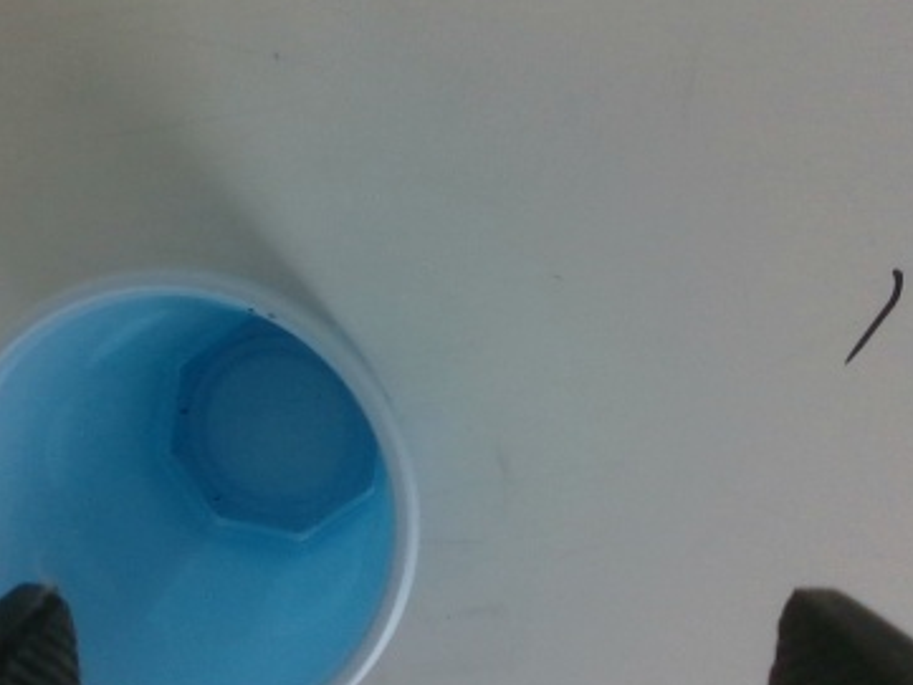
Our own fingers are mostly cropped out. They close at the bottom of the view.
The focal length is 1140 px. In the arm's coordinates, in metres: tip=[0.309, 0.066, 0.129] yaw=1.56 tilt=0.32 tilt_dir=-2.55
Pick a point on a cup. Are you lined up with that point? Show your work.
Cup: pixel (173, 506)
Going straight down, the gripper lands at: (502, 461)
Offset right in the picture ≈ -0.067 m
Offset up in the picture ≈ -0.009 m
Picture right, in the arm's axes = (cos(yaw), sin(yaw)) = (cos(1.56), sin(1.56)) = (0.011, 1.000)
Picture up, in the arm's axes = (-sin(yaw), cos(yaw)) = (-1.000, 0.011)
Move = offset right * picture right + offset up * picture up = -0.067 * (0.011, 1.000) + (-0.009) * (-1.000, 0.011) = (0.008, -0.067) m
Target = tip + move = (0.309, 0.066) + (0.008, -0.067) = (0.317, -0.001) m
Distance to move = sqrt(0.008^2 + (-0.067)^2) = 0.067 m
Lined up (within 0.02 m)? 0.067 >= 0.02, so no
